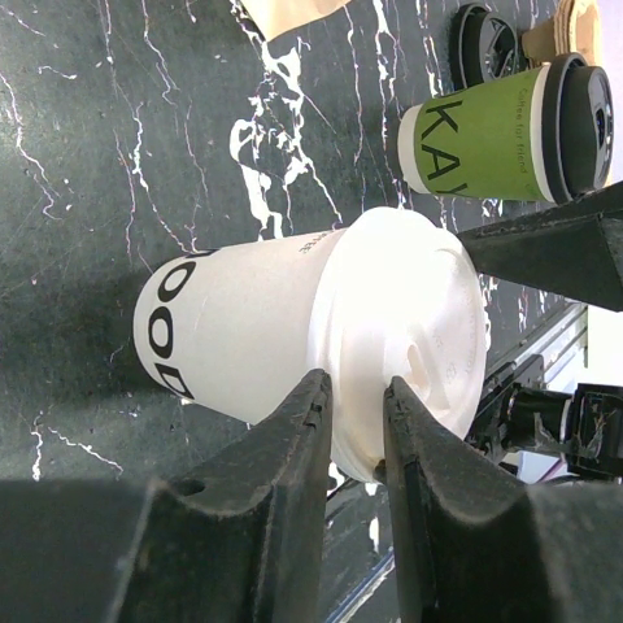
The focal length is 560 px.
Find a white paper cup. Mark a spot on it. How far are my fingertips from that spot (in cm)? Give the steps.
Where the fingertips would meet: pixel (354, 383), depth ~ 14.9 cm
White paper cup: pixel (352, 301), depth ~ 15.6 cm
Forward = object depth - fingertip depth = 15.6 - 14.9 = 0.7 cm
Right of the fingertips ~ -0.1 cm
Down from the fingertips ~ -2.2 cm
Distance = sqrt(forward**2 + right**2 + down**2) = sqrt(0.7**2 + (-0.1)**2 + (-2.2)**2) = 2.3 cm
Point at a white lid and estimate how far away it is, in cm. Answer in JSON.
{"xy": [399, 305], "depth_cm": 16.3}
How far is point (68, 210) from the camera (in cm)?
20.2
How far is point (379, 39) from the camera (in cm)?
35.1
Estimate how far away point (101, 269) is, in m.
0.214
